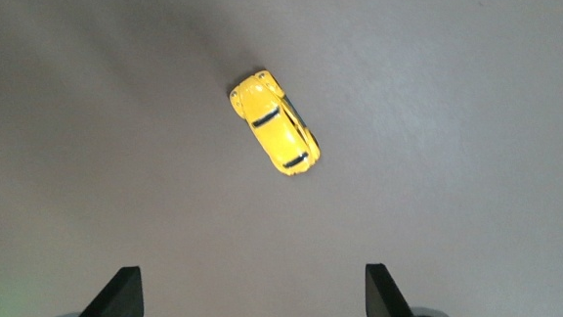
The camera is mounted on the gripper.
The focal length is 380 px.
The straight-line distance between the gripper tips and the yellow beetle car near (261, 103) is 184 millimeters.
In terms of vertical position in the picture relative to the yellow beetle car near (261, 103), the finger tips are further down.
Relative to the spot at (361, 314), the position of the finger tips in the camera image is higher.
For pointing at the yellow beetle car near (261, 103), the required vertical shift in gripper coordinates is up.
